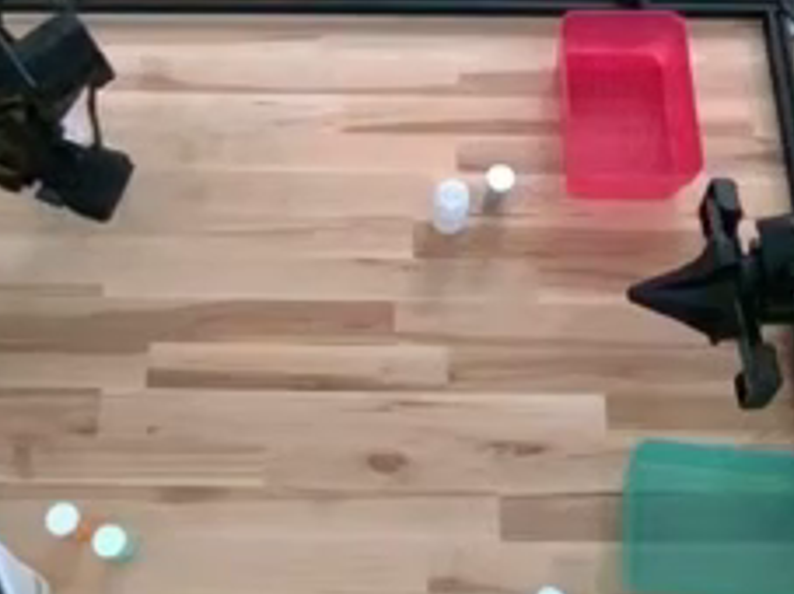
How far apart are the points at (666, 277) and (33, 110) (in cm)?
53.0
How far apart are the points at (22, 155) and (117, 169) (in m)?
0.079
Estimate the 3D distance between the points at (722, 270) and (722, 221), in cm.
5.0
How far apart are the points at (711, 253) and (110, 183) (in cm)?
49.4
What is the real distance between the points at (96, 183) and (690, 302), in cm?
49.3
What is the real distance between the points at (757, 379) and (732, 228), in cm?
14.3
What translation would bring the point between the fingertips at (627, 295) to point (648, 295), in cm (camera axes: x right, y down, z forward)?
1.4, -0.1, -1.0
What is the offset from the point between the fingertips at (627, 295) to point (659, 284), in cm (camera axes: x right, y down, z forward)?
2.3, -0.9, -0.7
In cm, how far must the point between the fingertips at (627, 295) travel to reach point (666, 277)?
3.3
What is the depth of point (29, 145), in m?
0.916
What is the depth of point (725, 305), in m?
0.844
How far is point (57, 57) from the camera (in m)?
0.865
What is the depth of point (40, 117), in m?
0.928
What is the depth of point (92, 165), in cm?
94.9
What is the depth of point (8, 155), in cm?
90.4
